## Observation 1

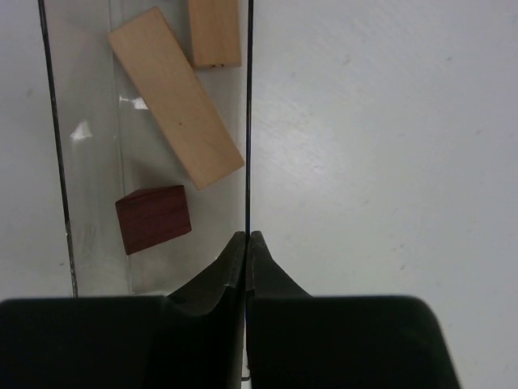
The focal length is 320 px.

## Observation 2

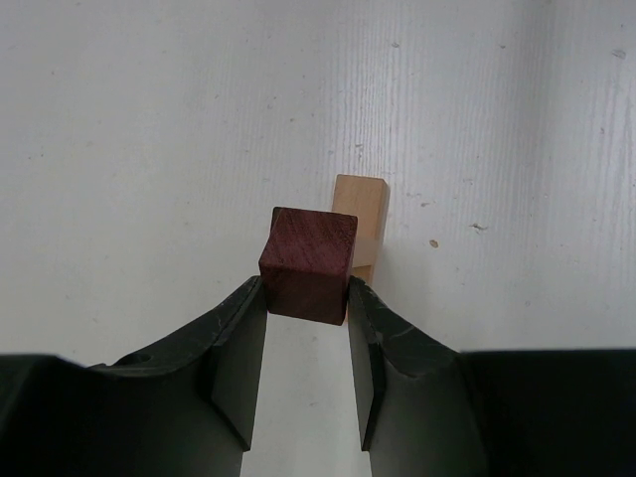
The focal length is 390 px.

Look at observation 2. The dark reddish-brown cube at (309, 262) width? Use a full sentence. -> The estimated width of the dark reddish-brown cube at (309, 262) is 1.2 inches.
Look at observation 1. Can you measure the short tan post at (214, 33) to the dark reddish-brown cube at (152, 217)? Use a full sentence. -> Between the short tan post at (214, 33) and the dark reddish-brown cube at (152, 217), the distance is 4.0 inches.
